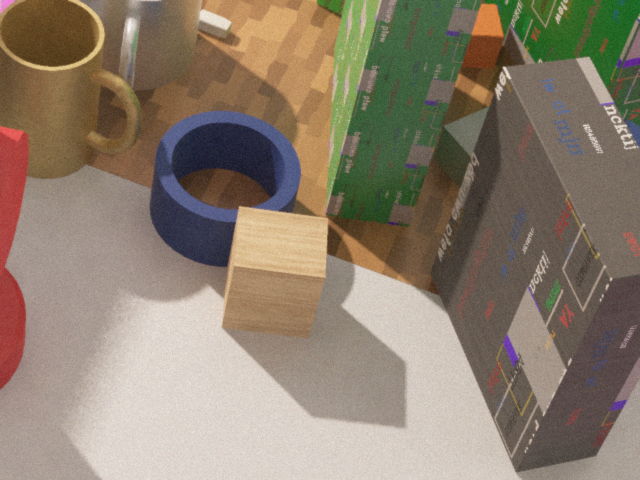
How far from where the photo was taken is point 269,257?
102.2 cm

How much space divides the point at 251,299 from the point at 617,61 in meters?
0.31

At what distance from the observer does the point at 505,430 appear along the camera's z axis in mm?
1036

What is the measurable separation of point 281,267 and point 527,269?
0.15 meters

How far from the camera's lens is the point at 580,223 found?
2.952 feet

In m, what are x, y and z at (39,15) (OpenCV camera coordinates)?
(-0.185, -0.148, 1.086)

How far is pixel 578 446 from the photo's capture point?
3.374 ft

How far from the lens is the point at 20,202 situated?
94.6cm

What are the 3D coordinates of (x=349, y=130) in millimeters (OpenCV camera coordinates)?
(19, -71, 1068)

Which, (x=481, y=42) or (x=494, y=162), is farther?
(x=481, y=42)

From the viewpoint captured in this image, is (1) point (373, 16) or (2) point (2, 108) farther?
(2) point (2, 108)

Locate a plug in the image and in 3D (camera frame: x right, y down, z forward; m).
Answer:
[214,24], at (-0.078, -0.160, 1.221)

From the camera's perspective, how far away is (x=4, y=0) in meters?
2.44

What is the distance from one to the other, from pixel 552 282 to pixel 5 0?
1653 millimetres

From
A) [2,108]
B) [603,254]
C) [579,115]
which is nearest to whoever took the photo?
[603,254]

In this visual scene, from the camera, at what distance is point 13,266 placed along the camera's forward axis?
42.05 inches

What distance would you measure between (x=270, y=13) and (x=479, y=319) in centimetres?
33.2

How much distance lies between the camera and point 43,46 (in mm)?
1110
